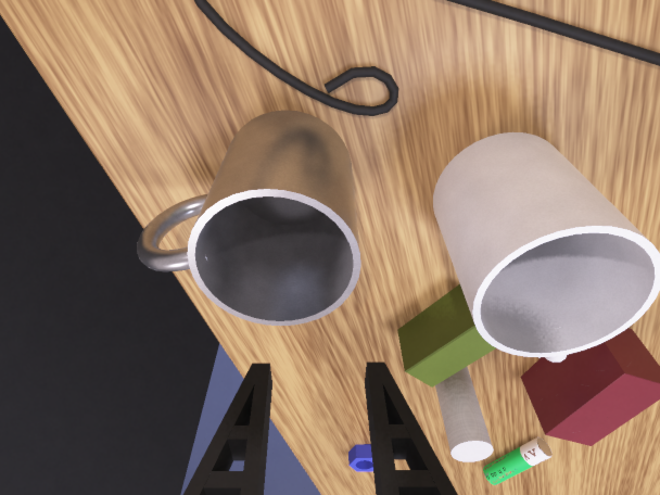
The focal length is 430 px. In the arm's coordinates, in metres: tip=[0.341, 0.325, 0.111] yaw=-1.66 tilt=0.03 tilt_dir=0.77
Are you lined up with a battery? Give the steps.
Battery: at (517, 460)
Going straight down, the gripper lands at: (322, 156)
Offset right in the image ≈ 0.178 m
Offset up in the image ≈ -0.292 m
Image right, in the arm's axes = (cos(yaw), sin(yaw)) = (cos(-1.66), sin(-1.66)) = (-0.089, -0.996)
Image up, in the arm's axes = (-sin(yaw), cos(yaw)) = (0.996, -0.089)
Move = offset right × image right + offset up × image up = 0.178 × (-0.089, -0.996) + (-0.292) × (0.996, -0.089) = (-0.307, -0.151) m
Goal = tip + move = (0.341, 0.325) + (-0.307, -0.151) = (0.034, 0.174) m
Distance to move = √((-0.307)² + (-0.151)²) = 0.342 m
Lined up (within 0.02 m)? 0.342 ≥ 0.02, so no
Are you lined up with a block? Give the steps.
Block: at (442, 340)
Going straight down, the gripper lands at: (322, 156)
Offset right in the image ≈ 0.075 m
Offset up in the image ≈ -0.109 m
Image right, in the arm's axes = (cos(yaw), sin(yaw)) = (cos(-1.66), sin(-1.66)) = (-0.089, -0.996)
Image up, in the arm's axes = (-sin(yaw), cos(yaw)) = (0.996, -0.089)
Move = offset right × image right + offset up × image up = 0.075 × (-0.089, -0.996) + (-0.109) × (0.996, -0.089) = (-0.115, -0.065) m
Goal = tip + move = (0.341, 0.325) + (-0.115, -0.065) = (0.226, 0.260) m
Distance to move = √((-0.115)² + (-0.065)²) = 0.132 m
Lined up (within 0.02 m)? 0.132 ≥ 0.02, so no
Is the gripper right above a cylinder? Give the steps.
Cylinder: at (464, 418)
Going straight down, the gripper lands at: (322, 156)
Offset right in the image ≈ 0.092 m
Offset up in the image ≈ -0.158 m
Image right, in the arm's axes = (cos(yaw), sin(yaw)) = (cos(-1.66), sin(-1.66)) = (-0.089, -0.996)
Image up, in the arm's axes = (-sin(yaw), cos(yaw)) = (0.996, -0.089)
Move = offset right × image right + offset up × image up = 0.092 × (-0.089, -0.996) + (-0.158) × (0.996, -0.089) = (-0.166, -0.078) m
Goal = tip + move = (0.341, 0.325) + (-0.166, -0.078) = (0.175, 0.247) m
Distance to move = √((-0.166)² + (-0.078)²) = 0.183 m
Lined up (within 0.02 m)? 0.183 ≥ 0.02, so no
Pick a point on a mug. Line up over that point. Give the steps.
Mug: at (270, 236)
Going straight down, the gripper lands at: (322, 156)
Offset right in the image ≈ -0.029 m
Offset up in the image ≈ -0.042 m
Image right, in the arm's axes = (cos(yaw), sin(yaw)) = (cos(-1.66), sin(-1.66)) = (-0.089, -0.996)
Image up, in the arm's axes = (-sin(yaw), cos(yaw)) = (0.996, -0.089)
Move = offset right × image right + offset up × image up = -0.029 × (-0.089, -0.996) + (-0.042) × (0.996, -0.089) = (-0.039, 0.033) m
Goal = tip + move = (0.341, 0.325) + (-0.039, 0.033) = (0.302, 0.358) m
Distance to move = √((-0.039)² + 0.033²) = 0.051 m
Already lined up (within 0.02 m)? 0.051 ≥ 0.02, so no
